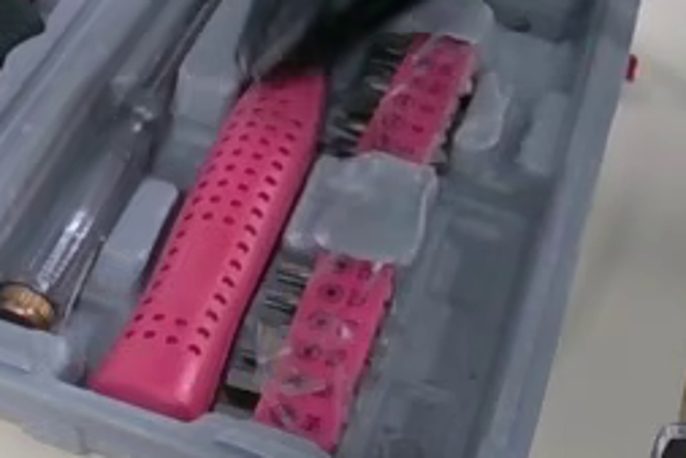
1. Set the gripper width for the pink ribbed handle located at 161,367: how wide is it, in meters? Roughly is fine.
0.02 meters.
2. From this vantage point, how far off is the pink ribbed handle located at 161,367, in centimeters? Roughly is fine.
20 centimeters.
